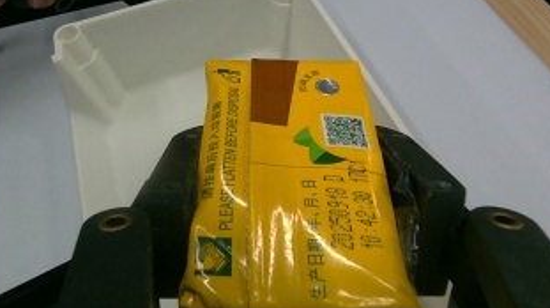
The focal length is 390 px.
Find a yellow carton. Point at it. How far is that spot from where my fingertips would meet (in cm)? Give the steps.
Where the fingertips would meet: at (296, 167), depth: about 11.2 cm
Yellow carton: at (296, 291), depth: about 6.9 cm
Ahead = object depth - fingertip depth = 6.9 - 11.2 = -4.3 cm
Right of the fingertips: about -0.3 cm
Down from the fingertips: about 2.0 cm
Total distance = sqrt(ahead^2 + right^2 + down^2) = sqrt((-4.3)^2 + (-0.3)^2 + 2.0^2) = 4.8 cm
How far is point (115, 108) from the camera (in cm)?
33.5
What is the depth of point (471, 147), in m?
0.305
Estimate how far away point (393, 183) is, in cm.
8.6
